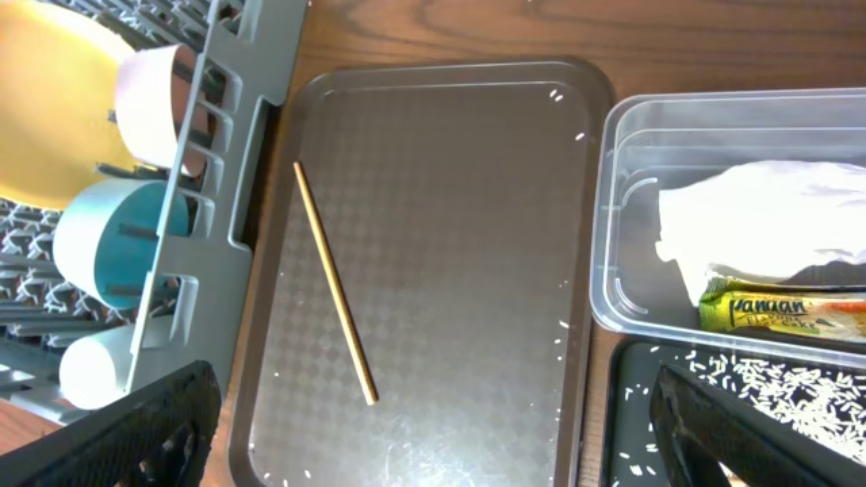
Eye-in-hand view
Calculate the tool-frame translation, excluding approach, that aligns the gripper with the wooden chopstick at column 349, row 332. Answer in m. left: 0.071 meters / down: 0.161 meters
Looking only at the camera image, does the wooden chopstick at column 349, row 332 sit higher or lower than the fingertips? higher
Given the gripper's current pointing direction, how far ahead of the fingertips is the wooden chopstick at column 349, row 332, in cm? 24.5 centimeters
